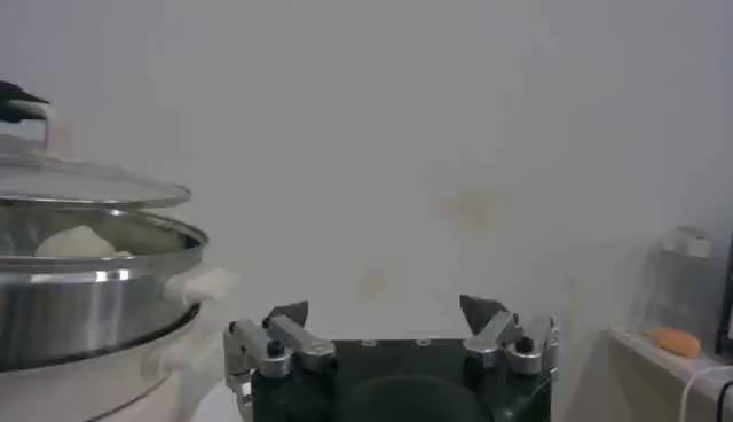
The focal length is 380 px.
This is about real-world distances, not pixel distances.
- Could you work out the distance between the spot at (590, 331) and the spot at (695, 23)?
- 21.4in.
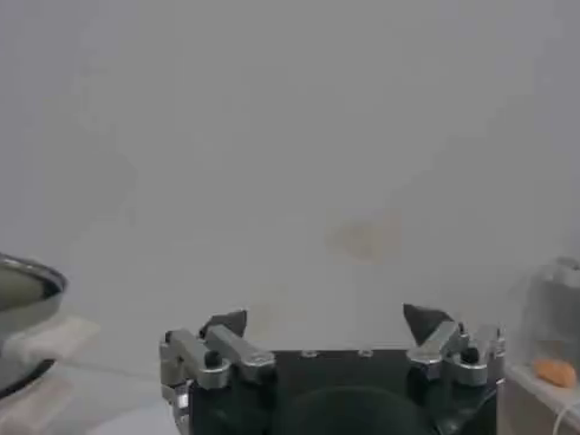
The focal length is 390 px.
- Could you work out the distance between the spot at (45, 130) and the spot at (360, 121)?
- 21.7in.
